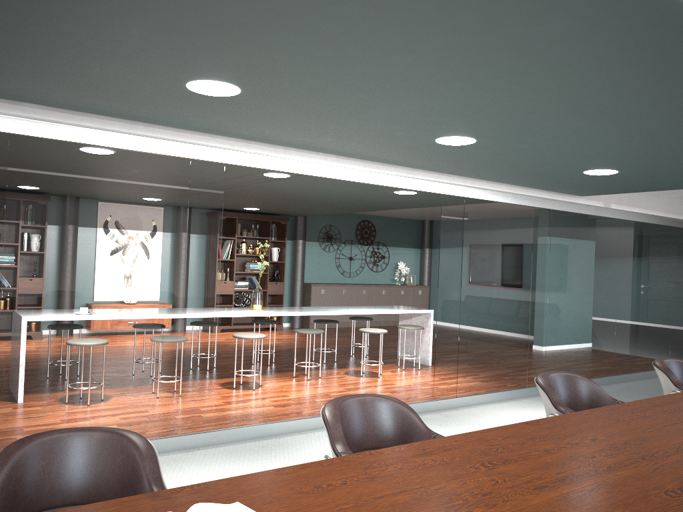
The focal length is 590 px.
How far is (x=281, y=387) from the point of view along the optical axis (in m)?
5.77

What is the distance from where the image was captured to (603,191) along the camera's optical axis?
5612 mm

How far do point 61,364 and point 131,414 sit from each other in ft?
1.72

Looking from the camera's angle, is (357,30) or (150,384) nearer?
(357,30)

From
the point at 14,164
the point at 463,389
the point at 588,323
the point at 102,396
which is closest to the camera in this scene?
the point at 14,164

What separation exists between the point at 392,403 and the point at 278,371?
15.0ft

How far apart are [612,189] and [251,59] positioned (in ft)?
13.9

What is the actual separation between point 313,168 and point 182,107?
1375 millimetres

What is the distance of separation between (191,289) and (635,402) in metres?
2.62

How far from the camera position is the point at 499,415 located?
5073mm

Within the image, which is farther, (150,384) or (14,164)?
(150,384)

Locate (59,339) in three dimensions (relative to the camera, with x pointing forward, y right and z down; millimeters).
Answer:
(3386, -1617, 479)

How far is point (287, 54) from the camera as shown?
2238 millimetres

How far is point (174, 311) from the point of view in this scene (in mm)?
3773

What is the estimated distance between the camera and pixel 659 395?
6.21 metres

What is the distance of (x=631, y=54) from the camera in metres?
2.09

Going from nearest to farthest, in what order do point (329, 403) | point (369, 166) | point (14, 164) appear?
point (329, 403) < point (14, 164) < point (369, 166)

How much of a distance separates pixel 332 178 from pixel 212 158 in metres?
0.96

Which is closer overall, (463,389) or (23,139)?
(23,139)

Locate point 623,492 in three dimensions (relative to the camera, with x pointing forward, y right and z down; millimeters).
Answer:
(1494, 712, 597)

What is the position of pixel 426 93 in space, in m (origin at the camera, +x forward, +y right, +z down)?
(2.66, 0.38, -0.73)

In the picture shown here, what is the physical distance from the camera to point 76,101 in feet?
10.1

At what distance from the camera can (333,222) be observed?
1155 cm
